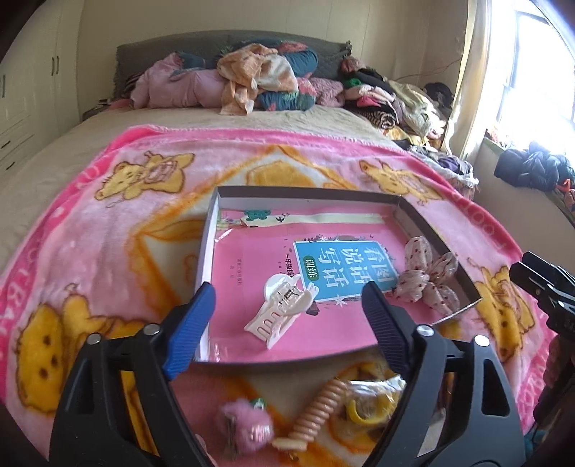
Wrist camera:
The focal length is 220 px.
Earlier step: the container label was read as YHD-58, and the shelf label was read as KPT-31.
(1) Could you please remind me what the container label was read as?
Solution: YHD-58
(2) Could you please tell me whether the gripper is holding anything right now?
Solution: No, the gripper's fingers are open and don't appear to be holding anything.
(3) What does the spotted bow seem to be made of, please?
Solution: It seems to be made of soft fabric.
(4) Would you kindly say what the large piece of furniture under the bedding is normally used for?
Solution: Sleeping or resting
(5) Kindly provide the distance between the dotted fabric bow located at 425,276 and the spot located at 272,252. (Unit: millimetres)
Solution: It comes to 178 mm.
